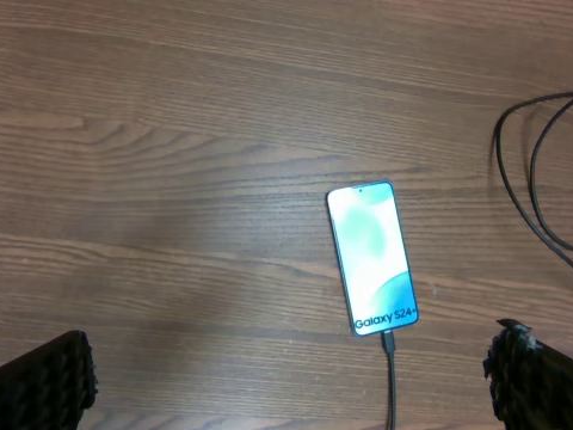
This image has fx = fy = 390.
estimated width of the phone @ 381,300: 3 inches
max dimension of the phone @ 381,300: 6 inches
